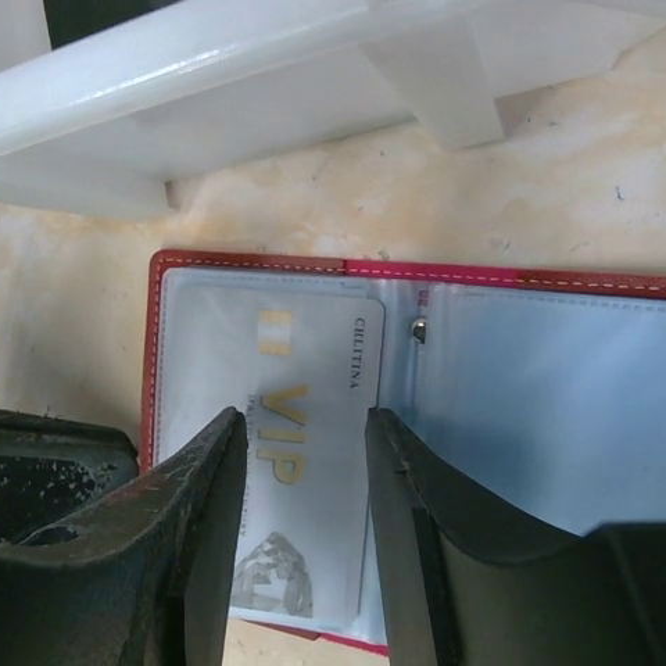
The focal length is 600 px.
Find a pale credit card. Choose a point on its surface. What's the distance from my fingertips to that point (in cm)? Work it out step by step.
Where the fingertips would meet: pixel (309, 420), depth ≈ 14.9 cm
Pale credit card: pixel (274, 353), depth ≈ 15.2 cm
Forward = object depth − fingertip depth = 15.2 − 14.9 = 0.3 cm
Right of the fingertips ≈ -0.9 cm
Down from the fingertips ≈ -1.6 cm
Distance = √(forward² + right² + down²) = √(0.3² + (-0.9)² + (-1.6)²) = 1.9 cm
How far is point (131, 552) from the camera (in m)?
0.063
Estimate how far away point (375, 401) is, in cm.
14.5
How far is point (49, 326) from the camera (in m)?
0.193
